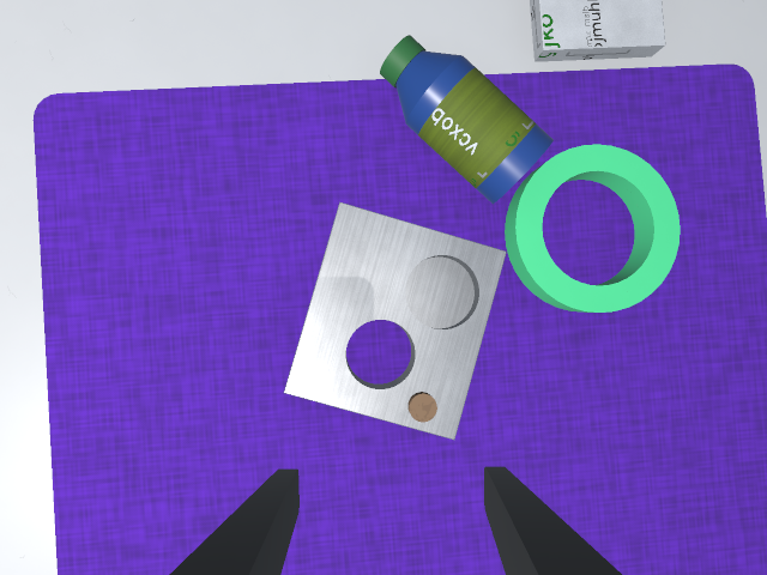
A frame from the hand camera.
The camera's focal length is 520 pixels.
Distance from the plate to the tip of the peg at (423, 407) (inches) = 0.3
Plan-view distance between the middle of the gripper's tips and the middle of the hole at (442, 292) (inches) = 2.9
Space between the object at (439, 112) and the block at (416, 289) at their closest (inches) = 1.1
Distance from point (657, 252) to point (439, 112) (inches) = 6.8
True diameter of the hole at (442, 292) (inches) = 1.9
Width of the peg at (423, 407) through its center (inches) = 0.7
